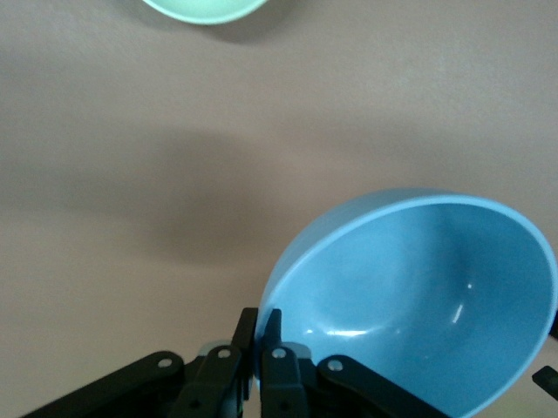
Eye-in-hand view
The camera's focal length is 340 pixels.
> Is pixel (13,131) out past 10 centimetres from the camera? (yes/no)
Yes.
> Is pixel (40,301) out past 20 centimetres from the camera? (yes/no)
Yes.
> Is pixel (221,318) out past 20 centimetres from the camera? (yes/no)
Yes.
